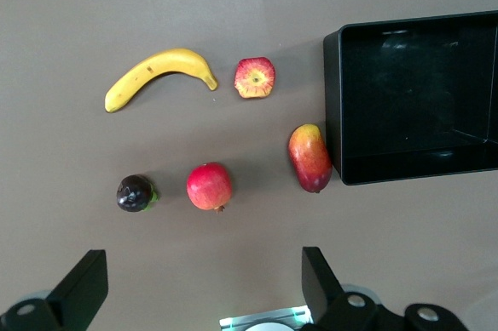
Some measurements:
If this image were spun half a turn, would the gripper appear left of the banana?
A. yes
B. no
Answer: A
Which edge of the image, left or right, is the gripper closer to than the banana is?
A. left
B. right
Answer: B
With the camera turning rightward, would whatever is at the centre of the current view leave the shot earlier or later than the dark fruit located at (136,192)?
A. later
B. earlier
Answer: A
